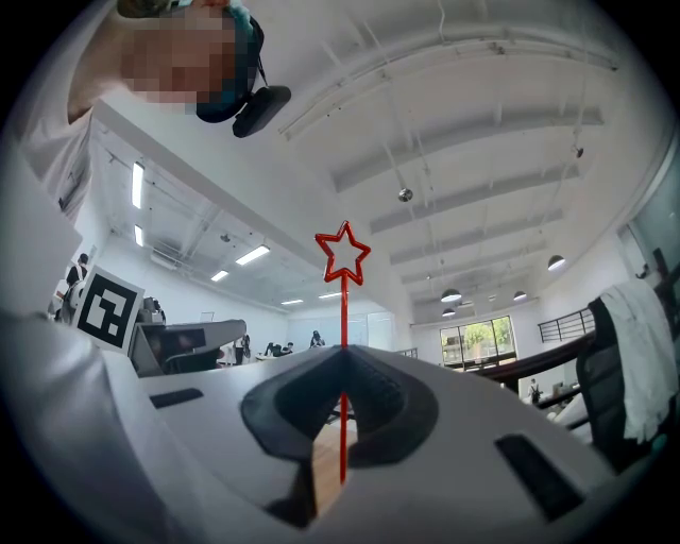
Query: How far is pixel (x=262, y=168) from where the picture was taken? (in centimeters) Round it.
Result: Around 142 cm
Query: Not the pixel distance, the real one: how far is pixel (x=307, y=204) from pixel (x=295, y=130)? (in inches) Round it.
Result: Around 42 in
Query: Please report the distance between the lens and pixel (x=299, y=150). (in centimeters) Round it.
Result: Around 203 cm
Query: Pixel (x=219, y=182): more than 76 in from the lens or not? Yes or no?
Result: No
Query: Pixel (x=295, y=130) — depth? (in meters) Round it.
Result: Around 1.71 m
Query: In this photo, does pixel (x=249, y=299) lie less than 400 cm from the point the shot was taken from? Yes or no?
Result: No
